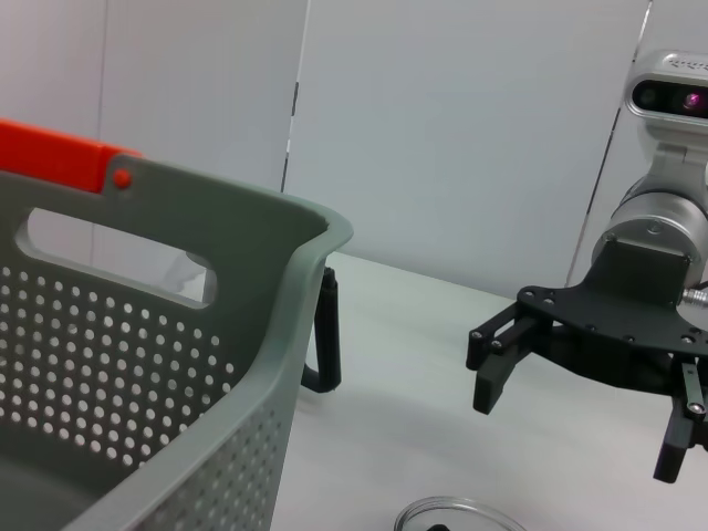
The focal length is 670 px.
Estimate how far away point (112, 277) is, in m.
0.334
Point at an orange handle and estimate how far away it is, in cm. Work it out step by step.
Location: (33, 152)
Edge pixels: (59, 183), (70, 135)
Apparent size = sqrt((70 - 59)^2 + (183 - 135)^2) = 49 px
Real size: about 2.3 cm
Depth = focal length * real size / apparent size = 670 * 2.3 / 49 = 31.4 cm
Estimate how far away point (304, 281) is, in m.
0.209
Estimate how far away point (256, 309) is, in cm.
30.1
